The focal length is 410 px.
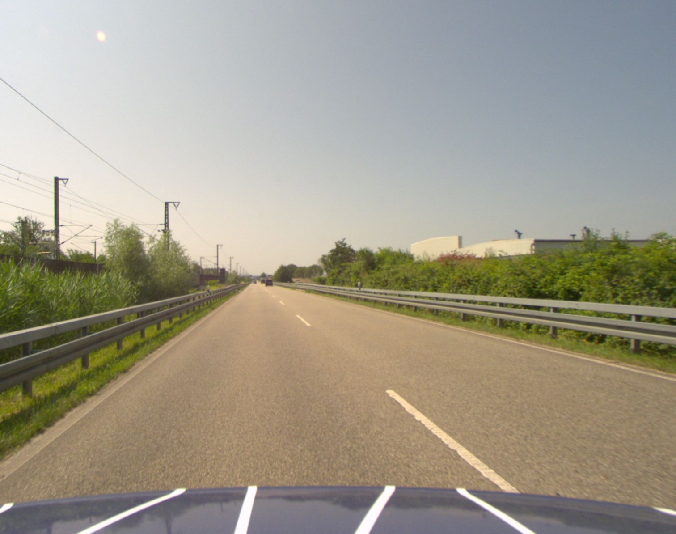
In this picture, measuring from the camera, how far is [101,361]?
8192 mm

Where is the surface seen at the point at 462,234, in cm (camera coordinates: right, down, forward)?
(2269, -608, 8564)

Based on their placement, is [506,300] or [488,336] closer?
[488,336]

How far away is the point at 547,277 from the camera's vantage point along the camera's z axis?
14042 mm

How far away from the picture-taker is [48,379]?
4.88 meters

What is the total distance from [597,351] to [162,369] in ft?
28.3

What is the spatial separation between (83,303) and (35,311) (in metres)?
3.31

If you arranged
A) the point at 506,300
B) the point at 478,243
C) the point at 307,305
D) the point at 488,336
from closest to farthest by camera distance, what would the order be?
the point at 488,336 < the point at 506,300 < the point at 307,305 < the point at 478,243

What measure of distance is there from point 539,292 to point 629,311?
3.13 metres

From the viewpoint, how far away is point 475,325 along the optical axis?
13759 mm

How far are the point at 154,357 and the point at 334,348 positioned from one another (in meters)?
4.10

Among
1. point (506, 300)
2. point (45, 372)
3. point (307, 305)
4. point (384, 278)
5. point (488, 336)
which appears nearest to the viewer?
point (45, 372)

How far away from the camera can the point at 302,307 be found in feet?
74.2

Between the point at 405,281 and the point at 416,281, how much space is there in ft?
1.92

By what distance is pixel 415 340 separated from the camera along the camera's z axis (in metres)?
10.9

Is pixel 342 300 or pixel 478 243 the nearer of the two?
pixel 342 300

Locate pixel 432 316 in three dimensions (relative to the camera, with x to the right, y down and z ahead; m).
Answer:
(3.35, 1.90, 16.46)

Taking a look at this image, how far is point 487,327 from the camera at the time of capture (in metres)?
13.2

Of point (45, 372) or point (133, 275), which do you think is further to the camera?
point (133, 275)

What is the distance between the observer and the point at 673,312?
9500mm

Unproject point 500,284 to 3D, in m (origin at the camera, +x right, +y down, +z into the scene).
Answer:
(5.24, 0.62, 15.23)

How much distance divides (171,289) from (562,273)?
53.7 ft

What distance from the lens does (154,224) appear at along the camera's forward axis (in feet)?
140
